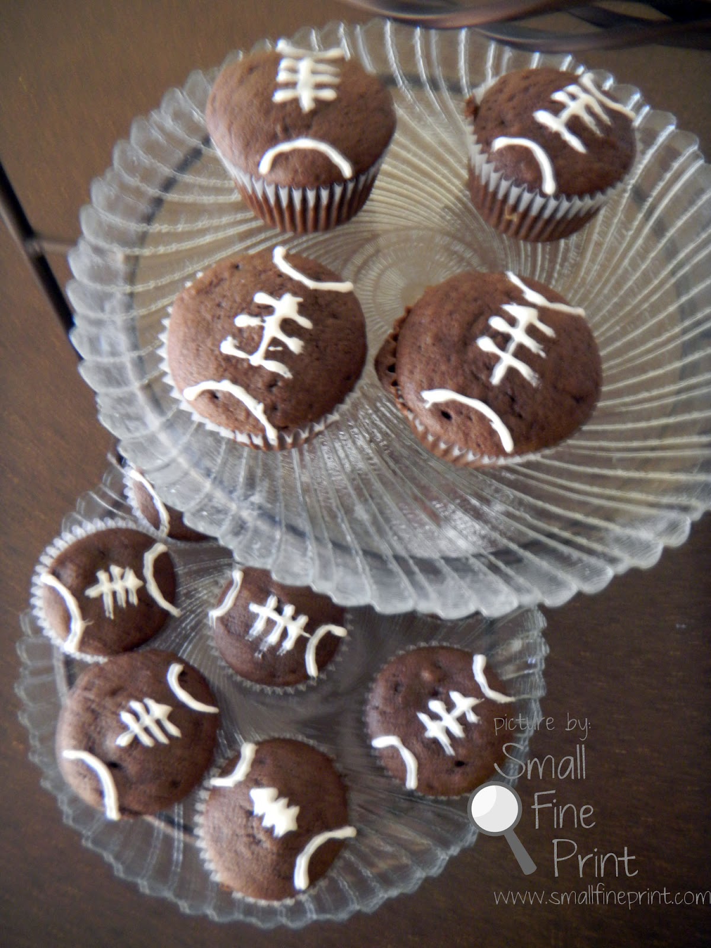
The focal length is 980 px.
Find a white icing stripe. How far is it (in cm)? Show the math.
Position in the image: (307, 146)
Edge pixels: (265, 151), (347, 159)
Apparent span = √((347 - 265)² + (159 - 151)²) = 82 px
Real span ≈ 3.1 cm
Distance = focal length × real span / apparent span = 980 × 3.1 / 82 = 37.0 cm
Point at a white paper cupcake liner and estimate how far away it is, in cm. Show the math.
Position in the image: (239, 435)
Edge pixels: (159, 367), (311, 437)
Apparent span = √((311 - 159)² + (437 - 367)²) = 167 px
Real span ≈ 6.2 cm
Distance = focal length × real span / apparent span = 980 × 6.2 / 167 = 36.4 cm
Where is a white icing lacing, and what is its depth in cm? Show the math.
Position in the image: (559, 123)
Edge pixels: (533, 154), (603, 93)
Apparent span = √((603 - 533)² + (154 - 93)²) = 93 px
Real span ≈ 3.5 cm
Distance = focal length × real span / apparent span = 980 × 3.5 / 93 = 36.9 cm
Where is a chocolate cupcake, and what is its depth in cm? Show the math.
Position in the image: (491, 369)
Edge pixels: (375, 365), (601, 371)
Apparent span = √((601 - 375)² + (371 - 365)²) = 226 px
Real span ≈ 8.1 cm
Distance = focal length × real span / apparent span = 980 × 8.1 / 226 = 35.1 cm
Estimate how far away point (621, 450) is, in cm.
36.0
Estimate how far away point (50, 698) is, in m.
0.410
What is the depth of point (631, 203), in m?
0.397
